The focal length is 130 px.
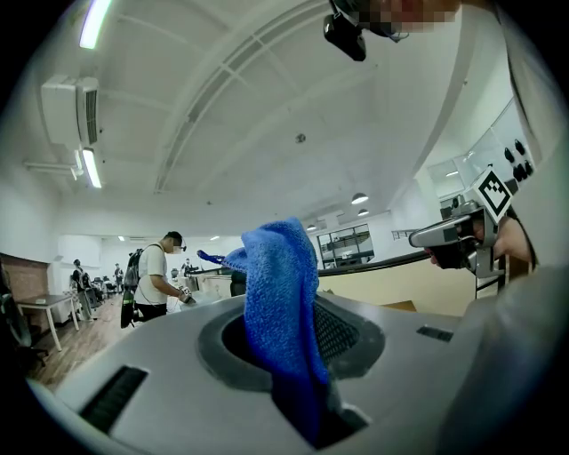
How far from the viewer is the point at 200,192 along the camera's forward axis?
3667 mm

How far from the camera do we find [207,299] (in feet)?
5.098

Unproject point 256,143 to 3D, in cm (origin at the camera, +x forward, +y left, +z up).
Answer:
(257.8, 65.5, 175.8)

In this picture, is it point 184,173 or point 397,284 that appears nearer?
point 397,284

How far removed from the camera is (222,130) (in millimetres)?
2071

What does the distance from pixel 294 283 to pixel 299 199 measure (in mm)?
5278

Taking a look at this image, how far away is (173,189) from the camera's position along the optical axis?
10.238 feet

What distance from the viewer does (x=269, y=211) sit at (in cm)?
576.8

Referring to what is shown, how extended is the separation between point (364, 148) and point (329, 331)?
393.7 centimetres

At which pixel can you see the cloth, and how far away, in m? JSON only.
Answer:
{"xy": [280, 302], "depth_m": 0.079}

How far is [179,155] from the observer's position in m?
2.096

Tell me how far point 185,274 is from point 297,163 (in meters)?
3.714

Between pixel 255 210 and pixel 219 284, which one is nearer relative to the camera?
pixel 219 284

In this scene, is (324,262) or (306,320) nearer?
(306,320)

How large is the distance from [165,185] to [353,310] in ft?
14.714

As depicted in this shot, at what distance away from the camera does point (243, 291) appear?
1260 millimetres

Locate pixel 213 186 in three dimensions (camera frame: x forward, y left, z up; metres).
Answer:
(3.611, 2.177, 1.163)

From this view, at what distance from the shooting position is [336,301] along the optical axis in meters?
0.085
